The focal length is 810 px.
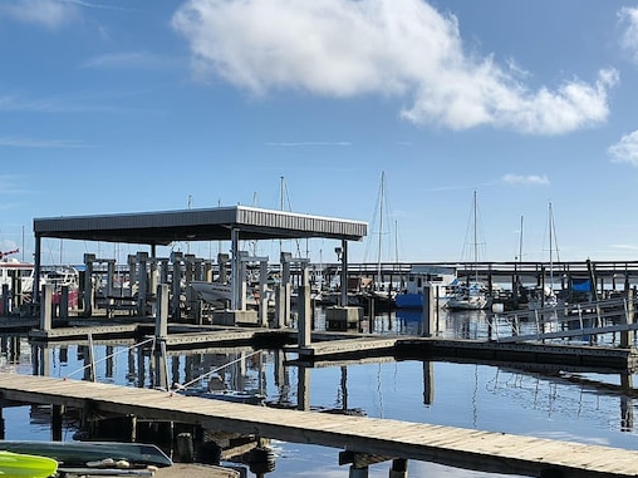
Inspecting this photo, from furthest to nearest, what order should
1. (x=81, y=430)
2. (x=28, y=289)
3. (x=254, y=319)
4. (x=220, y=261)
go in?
1. (x=28, y=289)
2. (x=220, y=261)
3. (x=254, y=319)
4. (x=81, y=430)

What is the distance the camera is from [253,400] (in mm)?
15739

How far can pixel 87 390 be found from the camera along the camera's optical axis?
14760 millimetres

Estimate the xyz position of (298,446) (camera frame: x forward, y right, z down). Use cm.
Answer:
(1484, -38, 379)

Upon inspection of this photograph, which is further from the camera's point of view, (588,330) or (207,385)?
(588,330)

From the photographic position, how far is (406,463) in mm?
11682

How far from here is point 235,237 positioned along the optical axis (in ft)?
120

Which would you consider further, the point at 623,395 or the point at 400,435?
the point at 623,395

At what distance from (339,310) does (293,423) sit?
106 feet

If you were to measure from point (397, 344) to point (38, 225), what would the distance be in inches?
931

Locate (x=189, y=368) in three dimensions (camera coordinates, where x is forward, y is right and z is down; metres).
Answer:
(26.63, -4.27, 4.25)

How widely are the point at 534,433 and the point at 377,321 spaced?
40.2 meters

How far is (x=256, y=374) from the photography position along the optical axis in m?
24.7

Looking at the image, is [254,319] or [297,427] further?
[254,319]

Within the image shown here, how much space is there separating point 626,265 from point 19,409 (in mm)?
57402

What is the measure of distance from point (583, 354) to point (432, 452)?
17.7 metres

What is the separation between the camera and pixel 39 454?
36.0ft

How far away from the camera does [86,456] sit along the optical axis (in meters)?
11.0

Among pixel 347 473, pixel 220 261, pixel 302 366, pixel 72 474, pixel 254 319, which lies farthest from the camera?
pixel 220 261

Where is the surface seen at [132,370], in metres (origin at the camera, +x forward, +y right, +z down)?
(25.87, -5.96, 4.21)

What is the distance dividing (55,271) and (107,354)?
3649 centimetres

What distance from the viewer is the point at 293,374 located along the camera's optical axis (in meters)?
24.7

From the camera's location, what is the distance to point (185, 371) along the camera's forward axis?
84.2ft
